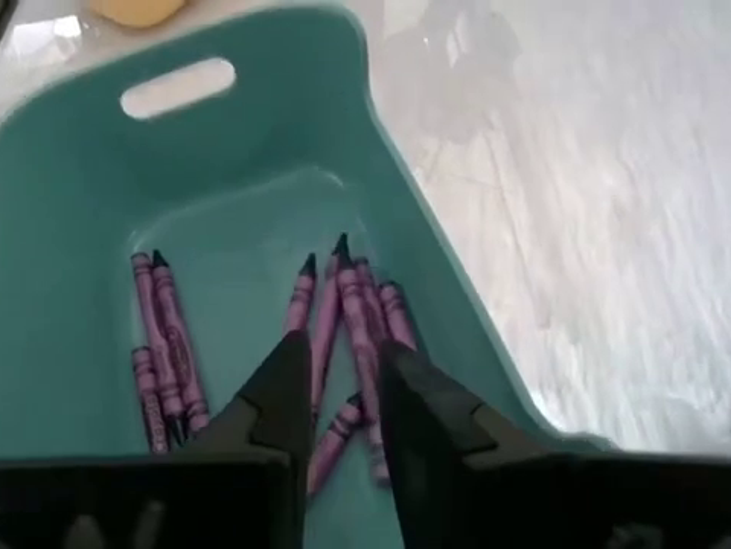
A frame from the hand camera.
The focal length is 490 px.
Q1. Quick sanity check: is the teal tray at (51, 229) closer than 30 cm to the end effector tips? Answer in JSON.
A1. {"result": true}

